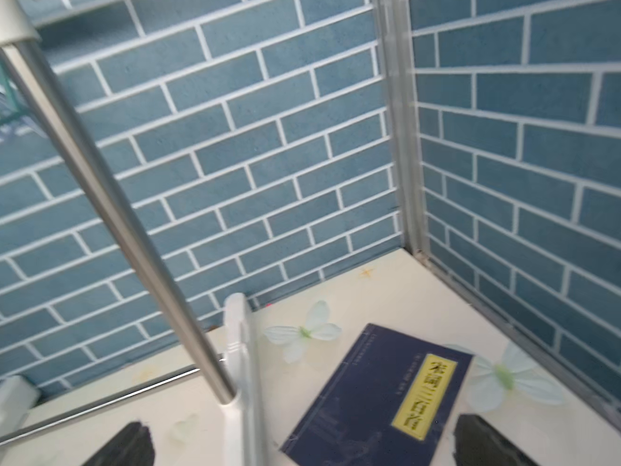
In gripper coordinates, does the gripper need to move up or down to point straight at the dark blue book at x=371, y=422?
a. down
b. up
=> a. down
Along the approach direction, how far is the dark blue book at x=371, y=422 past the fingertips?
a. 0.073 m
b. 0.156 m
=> b. 0.156 m
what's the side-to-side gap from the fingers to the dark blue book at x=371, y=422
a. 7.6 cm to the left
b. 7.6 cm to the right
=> b. 7.6 cm to the right
